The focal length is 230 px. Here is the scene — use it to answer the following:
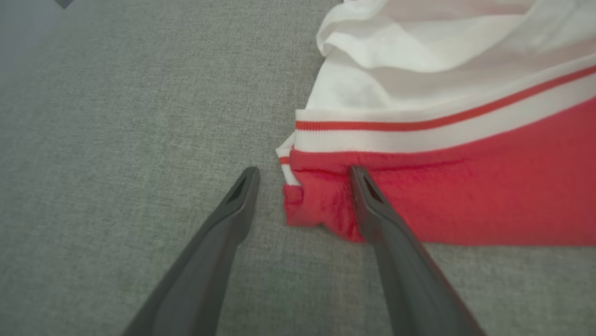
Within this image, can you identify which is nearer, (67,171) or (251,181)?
(251,181)

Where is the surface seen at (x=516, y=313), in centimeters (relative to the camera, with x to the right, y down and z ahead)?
(7.7, 5.3, 7.4)

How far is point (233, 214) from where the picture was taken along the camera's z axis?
7.8cm

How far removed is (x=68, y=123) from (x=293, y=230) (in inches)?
5.69

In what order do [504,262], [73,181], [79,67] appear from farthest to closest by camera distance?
[79,67]
[73,181]
[504,262]

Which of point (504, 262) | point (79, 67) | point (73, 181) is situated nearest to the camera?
point (504, 262)

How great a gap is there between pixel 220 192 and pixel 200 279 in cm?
4.2

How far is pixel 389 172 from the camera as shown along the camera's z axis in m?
0.091

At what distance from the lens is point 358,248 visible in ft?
0.282

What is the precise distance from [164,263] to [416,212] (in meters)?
0.101

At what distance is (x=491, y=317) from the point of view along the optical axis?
0.074 m

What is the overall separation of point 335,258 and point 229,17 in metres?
0.155

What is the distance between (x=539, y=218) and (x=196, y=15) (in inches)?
8.32

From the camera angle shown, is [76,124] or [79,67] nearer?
[76,124]

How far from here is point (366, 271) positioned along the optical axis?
0.273ft

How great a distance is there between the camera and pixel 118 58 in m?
0.144

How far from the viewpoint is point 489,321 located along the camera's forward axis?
0.074 meters

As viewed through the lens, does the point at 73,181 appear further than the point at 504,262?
Yes

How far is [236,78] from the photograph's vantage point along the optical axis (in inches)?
4.83

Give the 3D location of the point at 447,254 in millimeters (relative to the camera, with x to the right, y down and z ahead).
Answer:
(56, 35, 83)

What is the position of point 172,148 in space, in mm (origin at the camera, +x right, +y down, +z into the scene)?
(-60, -6, 110)

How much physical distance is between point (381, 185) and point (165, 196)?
0.307ft

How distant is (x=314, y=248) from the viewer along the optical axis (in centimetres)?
8.8
